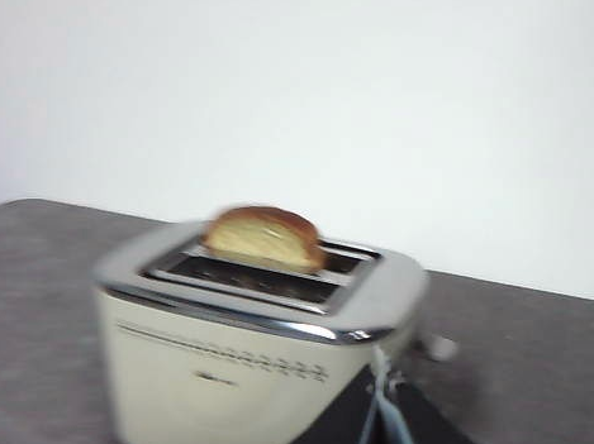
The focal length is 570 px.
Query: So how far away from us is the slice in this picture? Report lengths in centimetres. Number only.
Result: 45.6
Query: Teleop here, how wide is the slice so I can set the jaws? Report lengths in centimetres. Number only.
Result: 4.9
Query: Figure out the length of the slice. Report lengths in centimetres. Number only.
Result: 9.5
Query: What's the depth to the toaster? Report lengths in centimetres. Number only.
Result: 40.2
